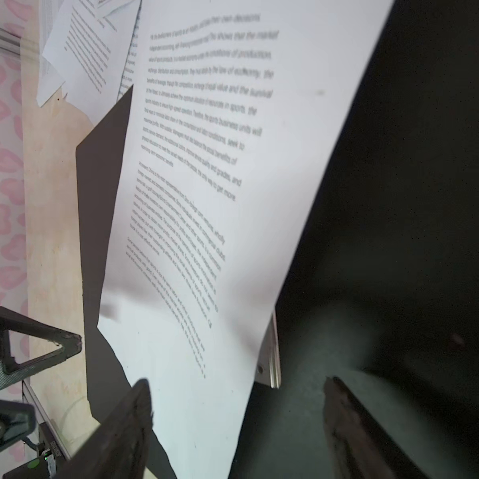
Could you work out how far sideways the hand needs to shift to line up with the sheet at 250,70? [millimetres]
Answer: 7 mm to the right
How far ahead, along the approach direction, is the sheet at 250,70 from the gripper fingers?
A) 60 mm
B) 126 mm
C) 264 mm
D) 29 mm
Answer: A
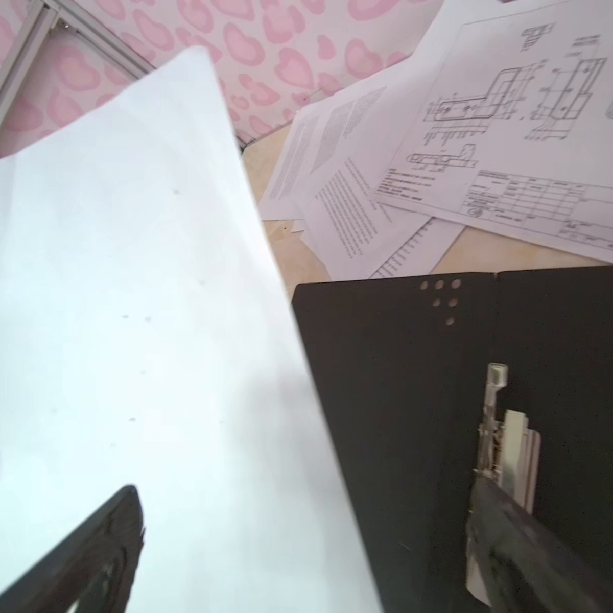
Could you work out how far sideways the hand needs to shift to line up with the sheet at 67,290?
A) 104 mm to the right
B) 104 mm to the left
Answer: B
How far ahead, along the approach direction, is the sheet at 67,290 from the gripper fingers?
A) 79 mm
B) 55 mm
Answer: A
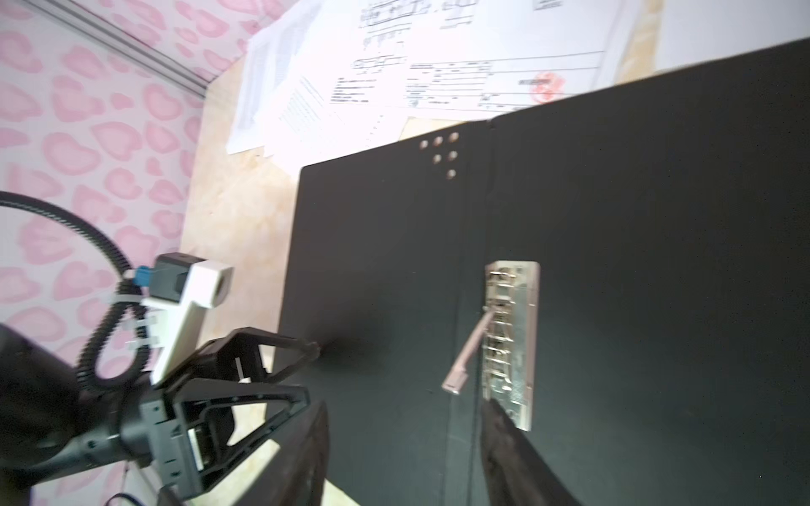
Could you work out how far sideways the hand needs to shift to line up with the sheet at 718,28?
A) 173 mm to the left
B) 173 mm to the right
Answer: B
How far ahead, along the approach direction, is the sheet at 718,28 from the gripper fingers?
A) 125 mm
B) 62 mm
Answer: A
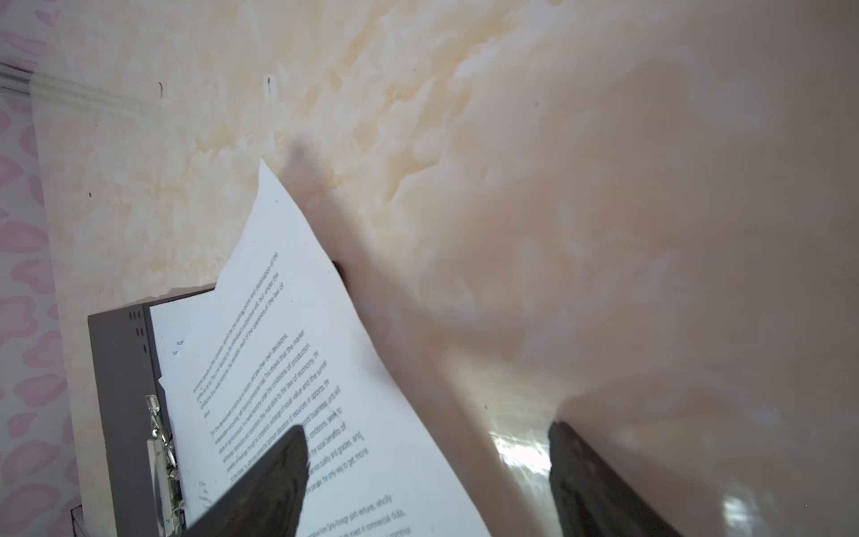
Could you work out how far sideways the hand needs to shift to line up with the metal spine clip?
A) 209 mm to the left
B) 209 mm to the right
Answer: A
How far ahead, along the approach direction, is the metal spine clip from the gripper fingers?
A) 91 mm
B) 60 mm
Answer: A
